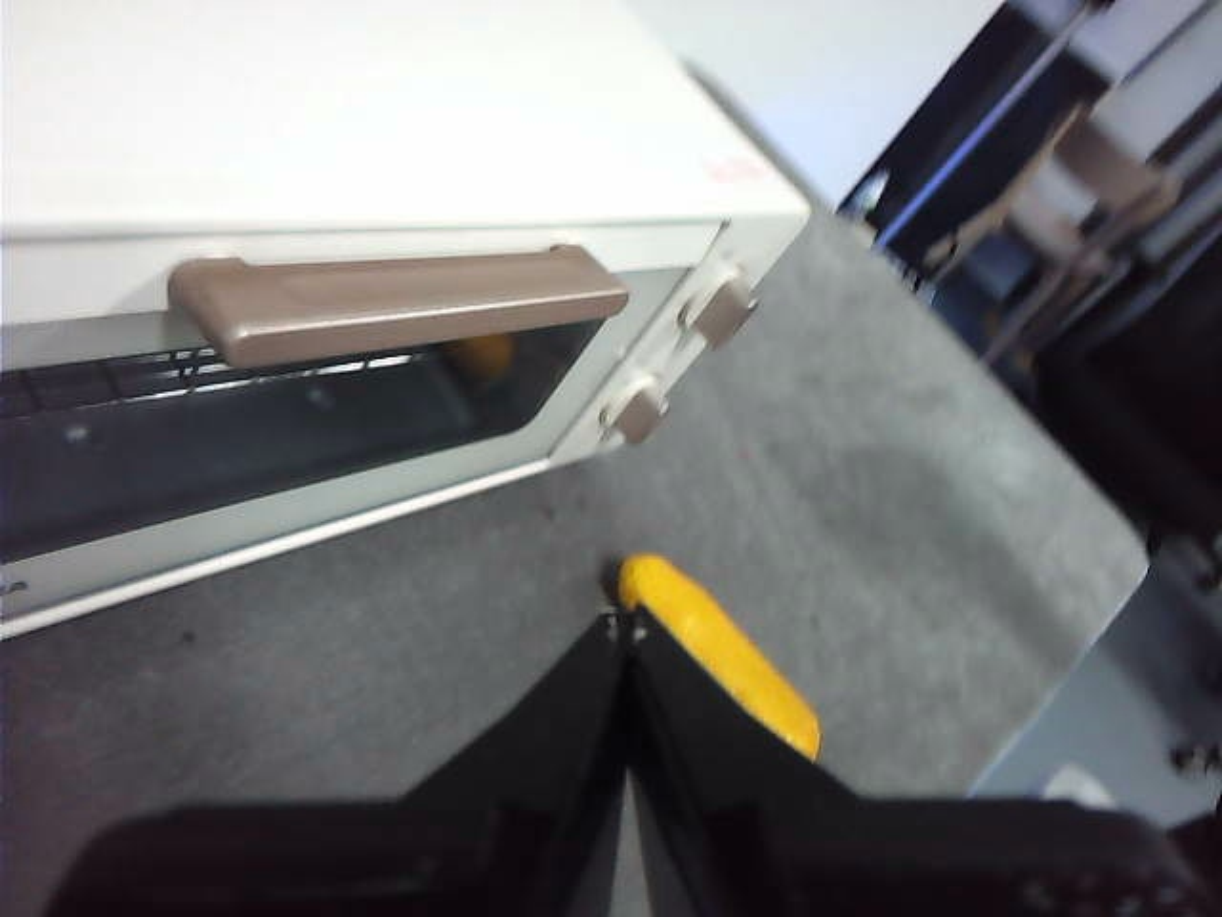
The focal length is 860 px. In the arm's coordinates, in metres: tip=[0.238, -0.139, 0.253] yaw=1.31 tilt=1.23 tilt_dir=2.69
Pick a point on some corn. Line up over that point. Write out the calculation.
Corn: pixel (716, 652)
Where the gripper would land: below the image
Error right in the image ≈ 0.163 m
Error up in the image ≈ 0.182 m
Image right, in the arm's axes = (cos(yaw), sin(yaw)) = (cos(1.31), sin(1.31)) = (0.258, 0.966)
Image up, in the arm's axes = (-sin(yaw), cos(yaw)) = (-0.966, 0.258)
Move = error right * image right + error up * image up = 0.163 * (0.258, 0.966) + 0.182 * (-0.966, 0.258) = (-0.134, 0.204) m
Target = tip + move = (0.238, -0.139) + (-0.134, 0.204) = (0.104, 0.065) m
Length of the move = sqrt((-0.134)^2 + 0.204^2) = 0.244 m
Lined up before moving (within 0.02 m)? 0.244 >= 0.02, so no
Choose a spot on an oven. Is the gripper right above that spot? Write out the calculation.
Oven: pixel (346, 115)
Where the gripper would land: below the image
Error right in the image ≈ -0.074 m
Error up in the image ≈ 0.181 m
Image right, in the arm's axes = (cos(yaw), sin(yaw)) = (cos(1.31), sin(1.31)) = (0.258, 0.966)
Image up, in the arm's axes = (-sin(yaw), cos(yaw)) = (-0.966, 0.258)
Move = error right * image right + error up * image up = -0.074 * (0.258, 0.966) + 0.181 * (-0.966, 0.258) = (-0.194, -0.025) m
Target = tip + move = (0.238, -0.139) + (-0.194, -0.025) = (0.044, -0.164) m
Length of the move = sqrt((-0.194)^2 + (-0.025)^2) = 0.196 m
Lined up (within 0.02 m)? 0.196 >= 0.02, so no
